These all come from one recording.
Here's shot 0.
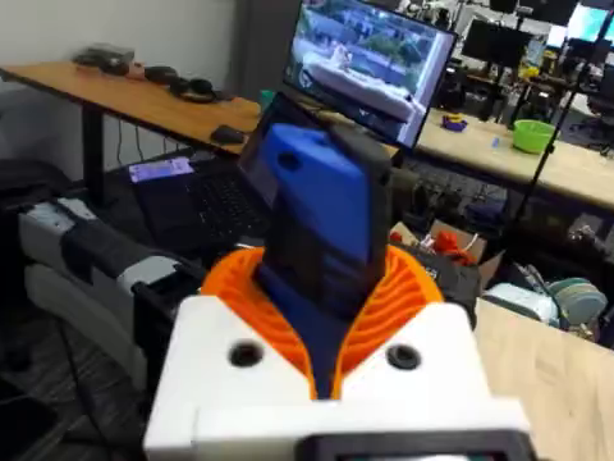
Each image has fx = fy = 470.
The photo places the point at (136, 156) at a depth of 10 feet.
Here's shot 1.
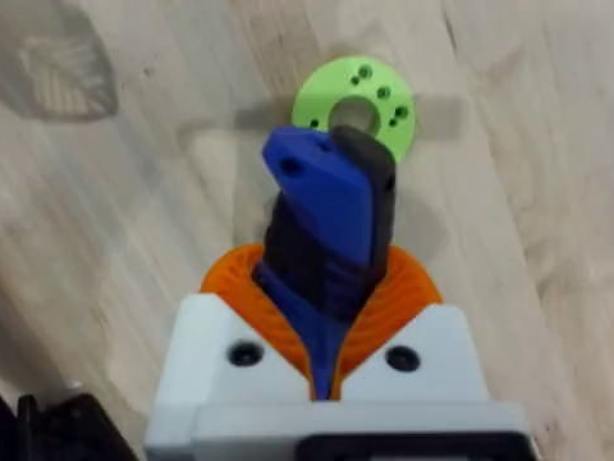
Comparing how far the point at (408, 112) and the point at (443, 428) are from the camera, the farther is the point at (408, 112).
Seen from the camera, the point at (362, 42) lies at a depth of 1 foot.
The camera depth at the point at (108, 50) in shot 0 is 7 feet.
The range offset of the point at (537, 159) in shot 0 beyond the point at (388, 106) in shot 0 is 3 feet.
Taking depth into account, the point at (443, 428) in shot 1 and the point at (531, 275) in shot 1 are 1 foot apart.
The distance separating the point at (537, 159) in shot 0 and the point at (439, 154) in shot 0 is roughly 2 feet.
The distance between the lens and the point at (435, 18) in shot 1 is 1 foot.
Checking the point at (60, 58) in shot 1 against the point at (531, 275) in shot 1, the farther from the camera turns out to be the point at (531, 275) in shot 1.
